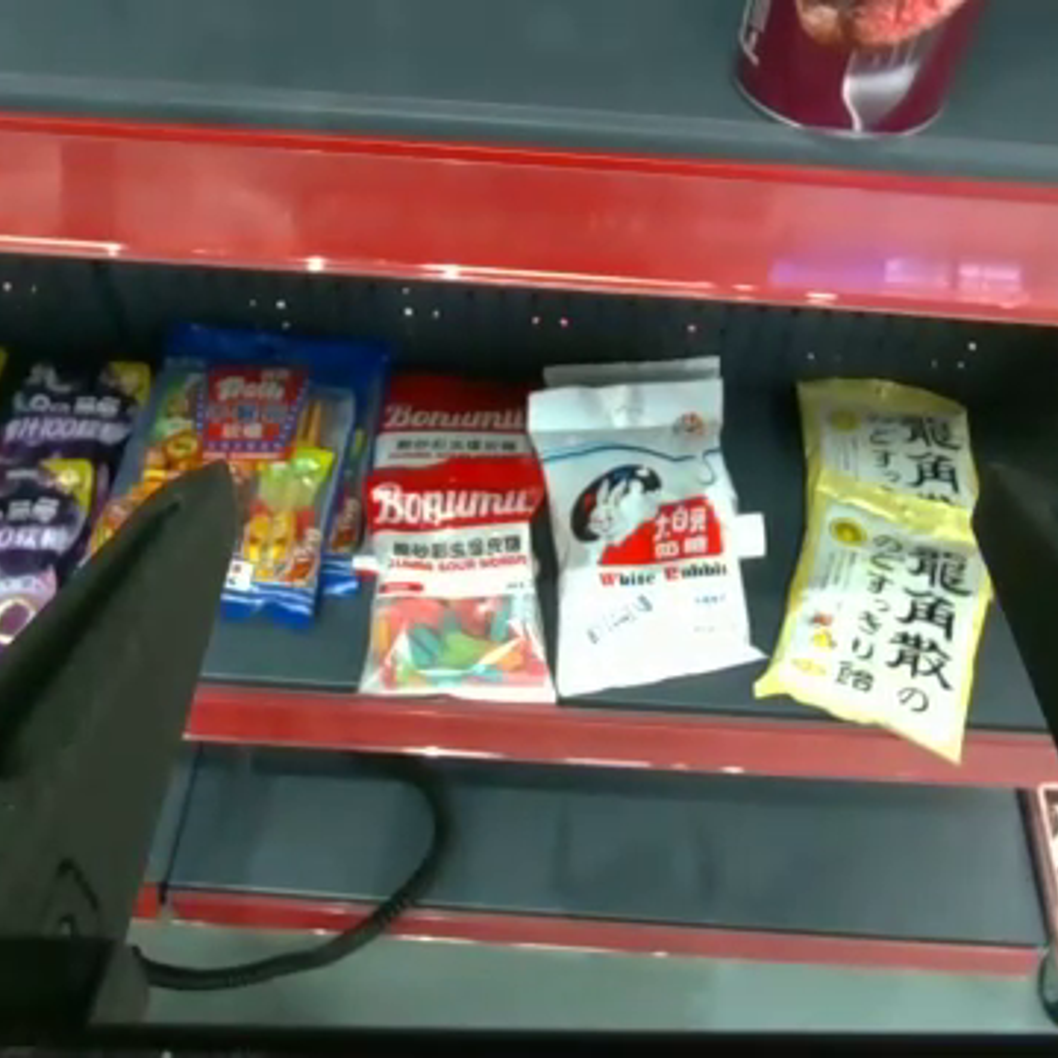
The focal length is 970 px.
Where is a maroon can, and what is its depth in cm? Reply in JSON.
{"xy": [847, 60], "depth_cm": 26.7}
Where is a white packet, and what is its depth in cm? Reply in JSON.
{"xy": [627, 439], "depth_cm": 68.4}
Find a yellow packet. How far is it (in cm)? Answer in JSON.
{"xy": [889, 606], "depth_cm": 65.6}
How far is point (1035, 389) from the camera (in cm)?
77.5
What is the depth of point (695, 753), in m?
0.640
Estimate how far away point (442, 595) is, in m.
0.645
